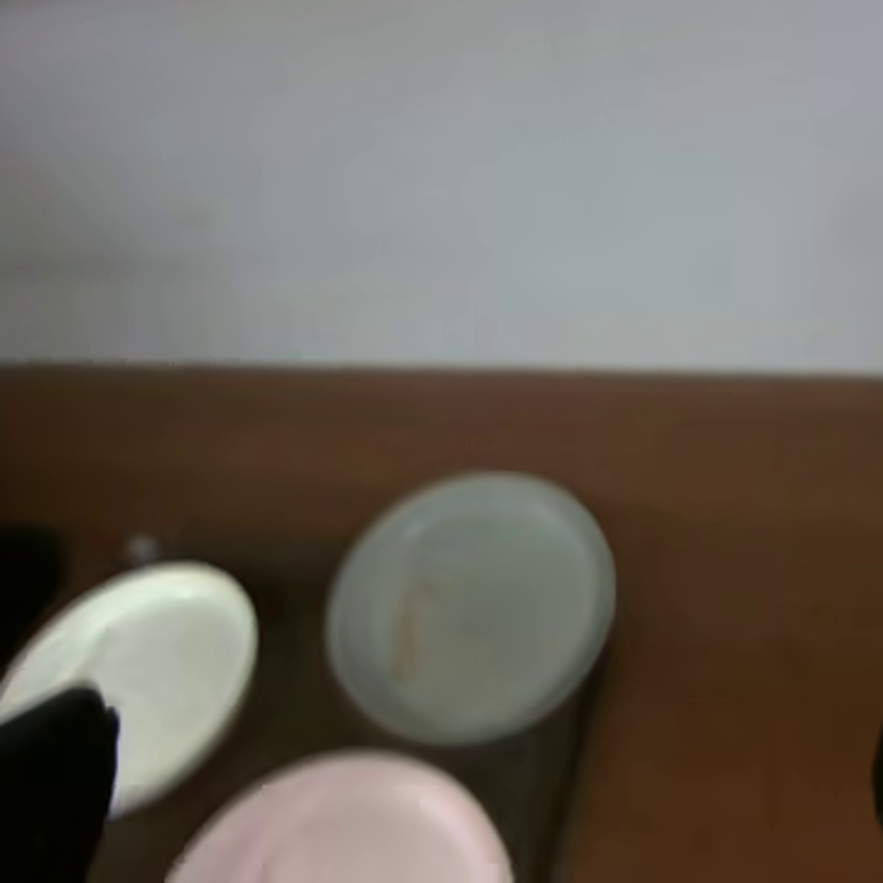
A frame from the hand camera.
<question>how much to nudge the hand left or right for the mint plate at (472, 604)</question>
<answer>left: 15 millimeters</answer>
<question>How much does the wrist need to advance for the fingertips to be even with the mint plate at (472, 604)?
[a] 88 millimeters
[b] 366 millimeters
[c] 179 millimeters</question>
<answer>[b]</answer>
